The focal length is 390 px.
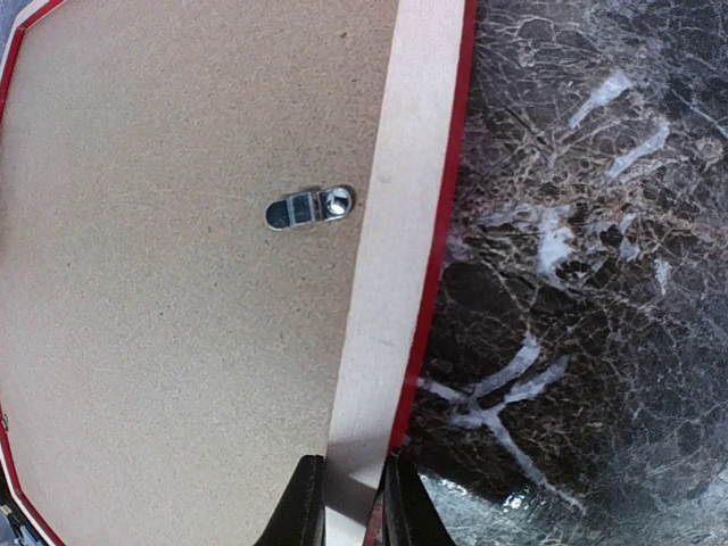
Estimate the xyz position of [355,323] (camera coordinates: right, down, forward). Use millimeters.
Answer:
(0, 11, 86)

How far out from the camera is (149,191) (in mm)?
127

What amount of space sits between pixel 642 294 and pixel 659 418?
0.115 ft

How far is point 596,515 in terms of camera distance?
0.274 ft

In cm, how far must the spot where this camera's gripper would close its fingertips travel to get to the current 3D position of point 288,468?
3.0

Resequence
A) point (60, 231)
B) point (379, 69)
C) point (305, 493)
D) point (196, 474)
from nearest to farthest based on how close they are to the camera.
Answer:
point (305, 493), point (379, 69), point (196, 474), point (60, 231)

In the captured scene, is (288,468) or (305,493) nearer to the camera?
(305,493)

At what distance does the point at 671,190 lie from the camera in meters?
0.074

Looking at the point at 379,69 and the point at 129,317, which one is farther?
the point at 129,317

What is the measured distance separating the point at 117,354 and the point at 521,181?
0.159m

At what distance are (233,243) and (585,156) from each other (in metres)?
0.102

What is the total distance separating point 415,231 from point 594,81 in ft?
0.209

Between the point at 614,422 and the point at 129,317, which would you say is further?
the point at 129,317

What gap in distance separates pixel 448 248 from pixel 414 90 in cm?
4.0

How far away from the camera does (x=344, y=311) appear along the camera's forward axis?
0.103 m

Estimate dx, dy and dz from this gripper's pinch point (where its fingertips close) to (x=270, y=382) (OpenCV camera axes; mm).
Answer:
(-26, -19, 20)

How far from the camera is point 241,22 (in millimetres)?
112

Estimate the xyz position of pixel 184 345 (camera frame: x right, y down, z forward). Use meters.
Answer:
(-0.059, 0.025, 0.125)

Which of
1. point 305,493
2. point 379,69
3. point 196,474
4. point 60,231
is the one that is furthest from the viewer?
point 60,231

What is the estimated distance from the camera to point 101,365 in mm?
145

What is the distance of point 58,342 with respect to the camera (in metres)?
0.158

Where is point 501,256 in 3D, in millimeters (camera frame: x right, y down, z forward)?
(37, -4, 93)

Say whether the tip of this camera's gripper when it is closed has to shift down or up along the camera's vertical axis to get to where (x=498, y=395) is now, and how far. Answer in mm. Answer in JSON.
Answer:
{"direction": "up", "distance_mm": 20}

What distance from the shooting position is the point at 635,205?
7.8 centimetres

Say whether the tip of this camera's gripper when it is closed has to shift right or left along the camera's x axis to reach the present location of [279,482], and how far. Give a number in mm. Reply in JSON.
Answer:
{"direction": "left", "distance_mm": 25}

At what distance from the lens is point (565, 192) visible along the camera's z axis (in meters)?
0.085
